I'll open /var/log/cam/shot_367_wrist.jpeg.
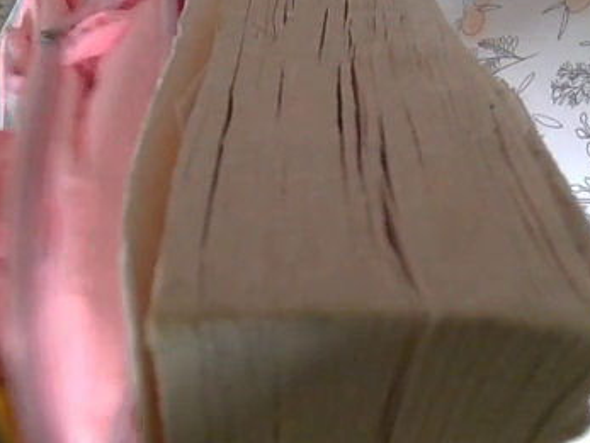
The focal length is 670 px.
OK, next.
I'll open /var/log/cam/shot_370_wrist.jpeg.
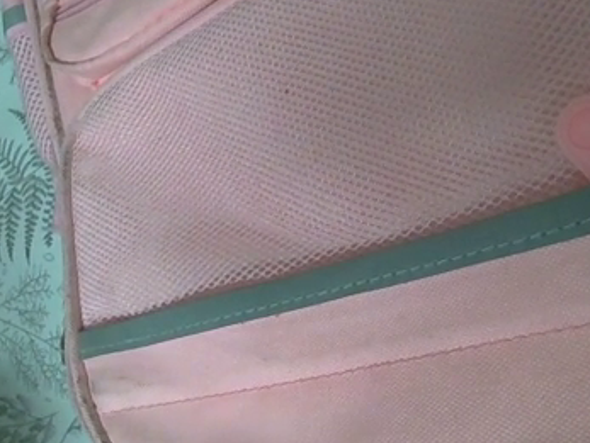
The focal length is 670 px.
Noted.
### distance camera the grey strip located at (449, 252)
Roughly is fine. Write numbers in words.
fourteen centimetres

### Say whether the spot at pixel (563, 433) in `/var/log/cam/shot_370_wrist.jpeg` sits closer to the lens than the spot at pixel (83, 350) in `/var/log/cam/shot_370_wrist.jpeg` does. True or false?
true

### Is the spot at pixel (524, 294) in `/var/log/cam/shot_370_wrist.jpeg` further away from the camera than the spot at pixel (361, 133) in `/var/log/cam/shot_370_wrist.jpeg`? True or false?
false

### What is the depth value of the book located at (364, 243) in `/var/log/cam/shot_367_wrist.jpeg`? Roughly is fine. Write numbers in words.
five centimetres

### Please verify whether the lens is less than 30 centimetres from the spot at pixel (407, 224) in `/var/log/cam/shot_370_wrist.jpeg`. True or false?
true

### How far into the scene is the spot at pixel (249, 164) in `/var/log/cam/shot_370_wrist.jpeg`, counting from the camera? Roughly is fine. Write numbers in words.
eighteen centimetres

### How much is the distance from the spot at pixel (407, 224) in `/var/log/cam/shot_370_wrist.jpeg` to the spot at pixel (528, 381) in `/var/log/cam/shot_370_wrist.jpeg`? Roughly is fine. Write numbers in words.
four centimetres

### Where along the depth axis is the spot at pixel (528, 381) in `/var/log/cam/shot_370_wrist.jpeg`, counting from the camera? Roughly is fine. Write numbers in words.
thirteen centimetres

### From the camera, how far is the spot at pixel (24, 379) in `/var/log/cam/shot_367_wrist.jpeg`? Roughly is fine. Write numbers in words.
twenty-eight centimetres

